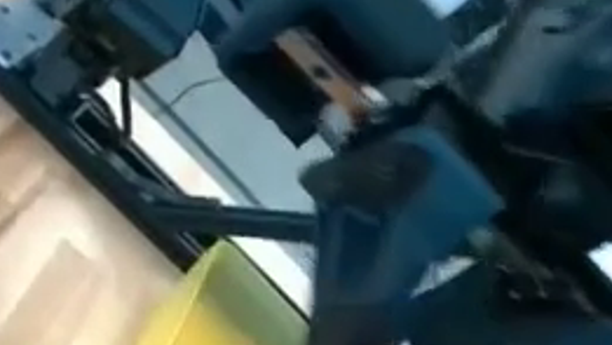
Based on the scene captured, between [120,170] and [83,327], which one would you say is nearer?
[83,327]

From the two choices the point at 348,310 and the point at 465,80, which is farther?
the point at 465,80

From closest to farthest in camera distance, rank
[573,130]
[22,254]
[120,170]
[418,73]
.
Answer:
[418,73] < [573,130] < [22,254] < [120,170]

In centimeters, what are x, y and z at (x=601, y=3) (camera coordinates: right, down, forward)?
(8.5, -4.8, 23.9)

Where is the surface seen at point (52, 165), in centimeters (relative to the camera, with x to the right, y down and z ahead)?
(-20.4, -0.6, 59.7)

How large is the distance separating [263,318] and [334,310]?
46.5cm

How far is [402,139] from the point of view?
202 millimetres

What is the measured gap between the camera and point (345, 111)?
0.220 meters

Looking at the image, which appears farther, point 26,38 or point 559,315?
point 26,38

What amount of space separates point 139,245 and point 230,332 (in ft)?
0.348

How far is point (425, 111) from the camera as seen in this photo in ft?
0.692

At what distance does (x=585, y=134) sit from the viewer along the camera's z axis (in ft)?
0.712

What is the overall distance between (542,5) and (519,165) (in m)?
0.054

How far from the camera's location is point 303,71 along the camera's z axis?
220 mm

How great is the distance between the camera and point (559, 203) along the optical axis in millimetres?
224

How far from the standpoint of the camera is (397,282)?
198mm

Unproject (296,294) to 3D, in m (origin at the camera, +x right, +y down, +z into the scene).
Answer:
(-0.011, 0.124, 0.768)

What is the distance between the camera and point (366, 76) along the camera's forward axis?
20.1 cm

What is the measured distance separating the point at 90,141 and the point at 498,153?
1.542 ft

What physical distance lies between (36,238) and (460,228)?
1.301ft

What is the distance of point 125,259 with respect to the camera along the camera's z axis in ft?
1.955

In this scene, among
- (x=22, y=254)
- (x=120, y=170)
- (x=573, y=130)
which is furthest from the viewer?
(x=120, y=170)

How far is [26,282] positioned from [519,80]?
371 millimetres
